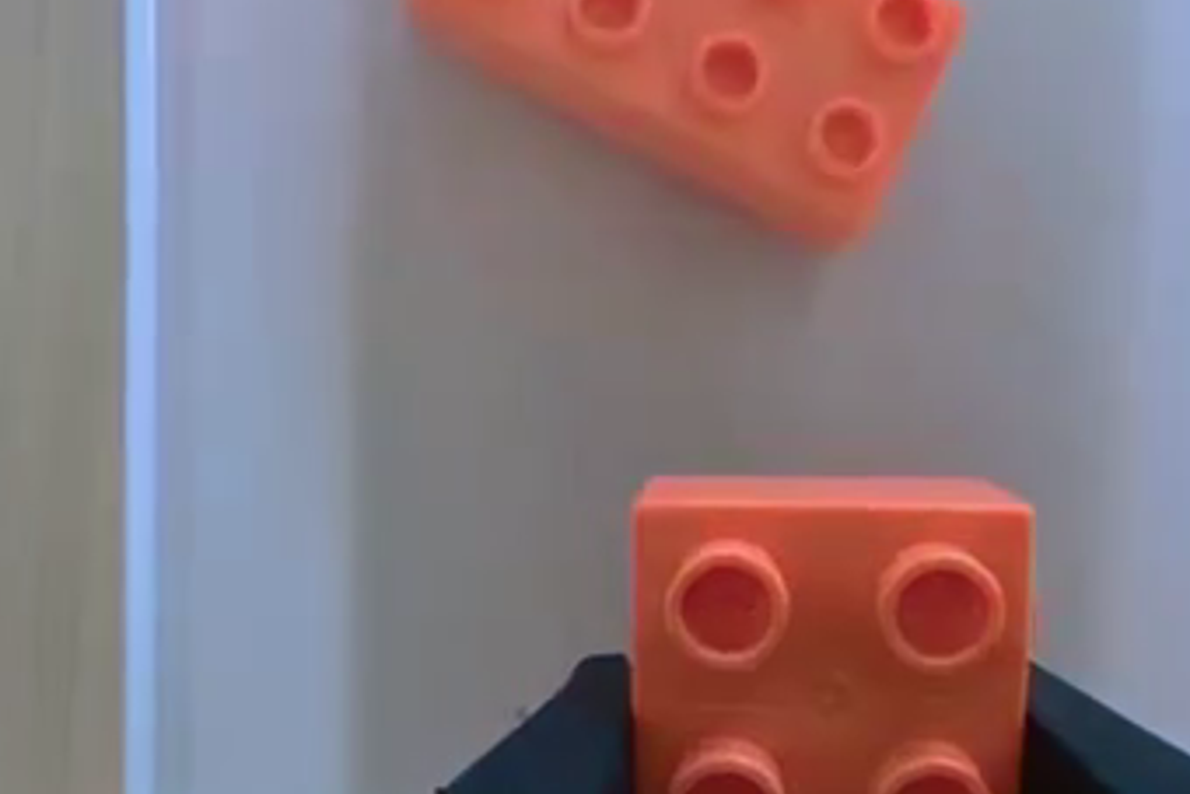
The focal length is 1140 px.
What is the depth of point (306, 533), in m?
0.153
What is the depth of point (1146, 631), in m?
0.175
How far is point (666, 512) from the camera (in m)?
0.092
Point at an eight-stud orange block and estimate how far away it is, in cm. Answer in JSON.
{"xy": [684, 47], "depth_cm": 13.9}
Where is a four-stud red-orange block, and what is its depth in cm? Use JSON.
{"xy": [831, 729], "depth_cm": 9.2}
